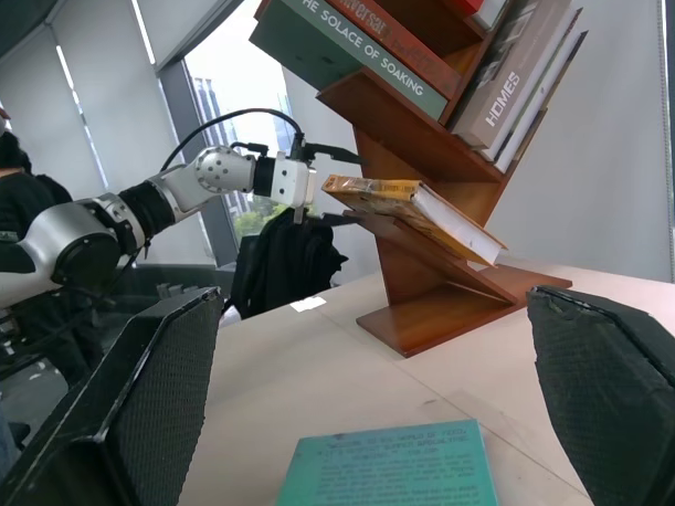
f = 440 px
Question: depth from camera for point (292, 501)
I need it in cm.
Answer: Looks like 30.7 centimetres.

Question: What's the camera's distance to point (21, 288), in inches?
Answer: That's 14.9 inches.

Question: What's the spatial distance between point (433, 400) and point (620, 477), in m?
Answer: Around 0.375 metres.

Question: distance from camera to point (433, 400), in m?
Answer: About 0.423 metres.

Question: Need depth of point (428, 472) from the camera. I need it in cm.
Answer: Maybe 30.1 centimetres.

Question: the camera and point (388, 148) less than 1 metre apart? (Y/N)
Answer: Y

